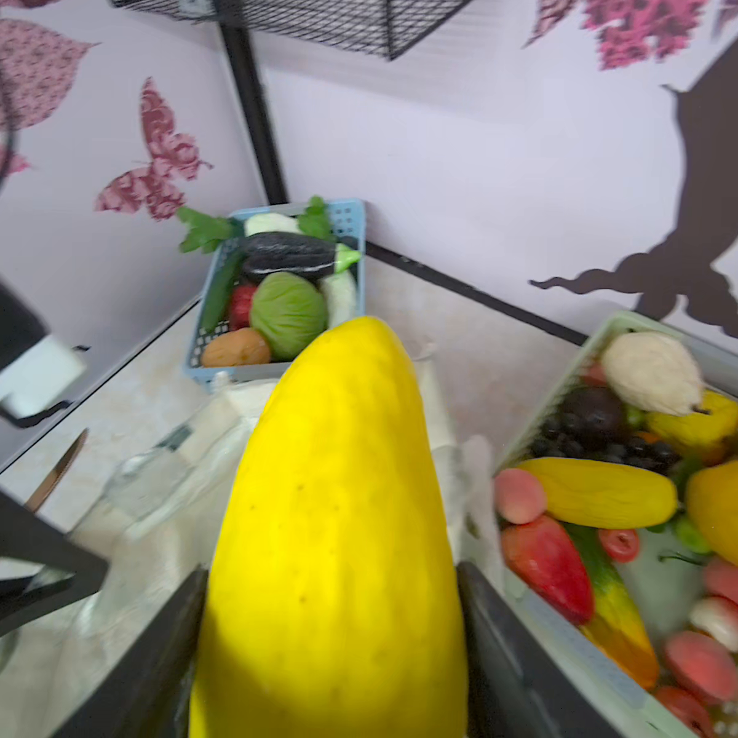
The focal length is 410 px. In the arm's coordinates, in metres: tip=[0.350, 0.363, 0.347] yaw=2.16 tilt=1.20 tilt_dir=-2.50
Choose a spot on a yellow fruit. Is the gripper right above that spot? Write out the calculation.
Yellow fruit: at (333, 639)
Going straight down, the gripper lands at: (326, 587)
Gap right in the image ≈ 0.004 m
Gap up in the image ≈ -0.014 m
Image right, in the arm's axes = (cos(yaw), sin(yaw)) = (cos(2.16), sin(2.16)) = (-0.556, 0.831)
Image up, in the arm's axes = (-sin(yaw), cos(yaw)) = (-0.831, -0.556)
Move = gap right * image right + gap up * image up = 0.004 * (-0.556, 0.831) + (-0.014) * (-0.831, -0.556) = (0.009, 0.011) m
New position = tip + move = (0.350, 0.363) + (0.009, 0.011) = (0.359, 0.374) m
Length of the move = sqrt(0.009^2 + 0.011^2) = 0.014 m
Lined up (within 0.02 m)? 0.014 < 0.02, so yes
